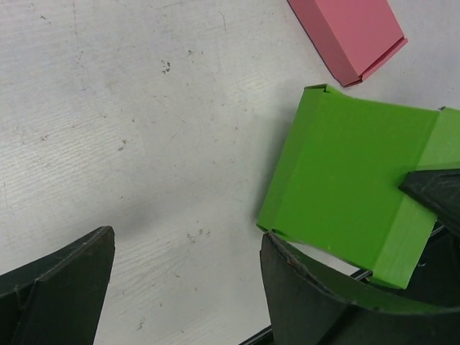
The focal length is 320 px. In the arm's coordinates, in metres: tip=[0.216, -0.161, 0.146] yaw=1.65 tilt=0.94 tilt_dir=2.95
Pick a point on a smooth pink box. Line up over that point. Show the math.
Smooth pink box: pixel (355, 34)
Spot straight below the gripper: (140, 220)
Error right in the image ≈ 0.204 m
Error up in the image ≈ 0.180 m
Image right, in the arm's axes = (cos(yaw), sin(yaw)) = (cos(1.65), sin(1.65)) = (-0.079, 0.997)
Image up, in the arm's axes = (-sin(yaw), cos(yaw)) = (-0.997, -0.079)
Move = error right × image right + error up × image up = 0.204 × (-0.079, 0.997) + 0.180 × (-0.997, -0.079) = (-0.196, 0.189) m
Target = tip + move = (0.216, -0.161) + (-0.196, 0.189) = (0.020, 0.028) m
Length of the move = √((-0.196)² + 0.189²) = 0.272 m
Lined up before moving (within 0.02 m)? 0.272 ≥ 0.02, so no
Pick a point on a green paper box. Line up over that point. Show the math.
Green paper box: pixel (335, 200)
Spot straight below the gripper: (140, 220)
Error right in the image ≈ 0.133 m
Error up in the image ≈ 0.018 m
Image right, in the arm's axes = (cos(yaw), sin(yaw)) = (cos(1.65), sin(1.65)) = (-0.079, 0.997)
Image up, in the arm's axes = (-sin(yaw), cos(yaw)) = (-0.997, -0.079)
Move = error right × image right + error up × image up = 0.133 × (-0.079, 0.997) + 0.018 × (-0.997, -0.079) = (-0.028, 0.131) m
Target = tip + move = (0.216, -0.161) + (-0.028, 0.131) = (0.188, -0.030) m
Length of the move = √((-0.028)² + 0.131²) = 0.134 m
Lined up before moving (within 0.02 m)? 0.134 ≥ 0.02, so no
